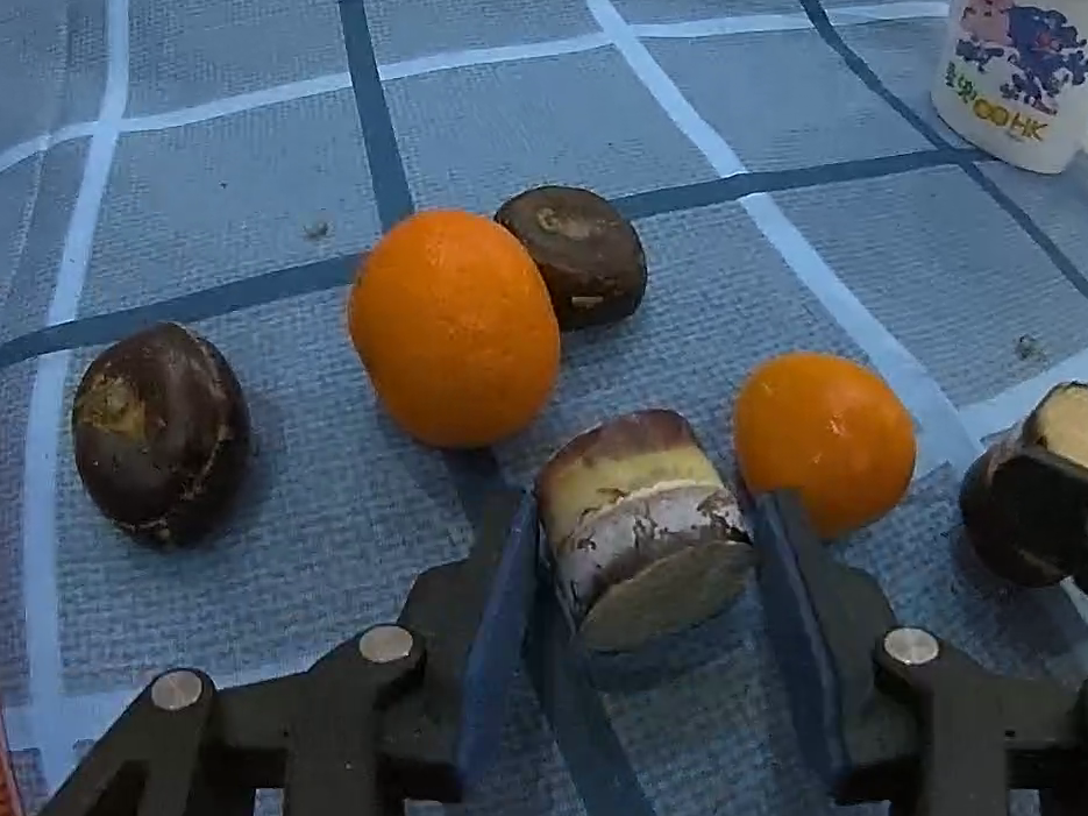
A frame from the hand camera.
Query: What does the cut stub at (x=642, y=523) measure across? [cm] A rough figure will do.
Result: My estimate is 3 centimeters.
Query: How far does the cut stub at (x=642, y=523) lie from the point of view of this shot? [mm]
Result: It's about 108 millimeters away.
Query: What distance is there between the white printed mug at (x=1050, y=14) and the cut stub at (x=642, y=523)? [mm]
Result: Best guess: 237 millimeters.
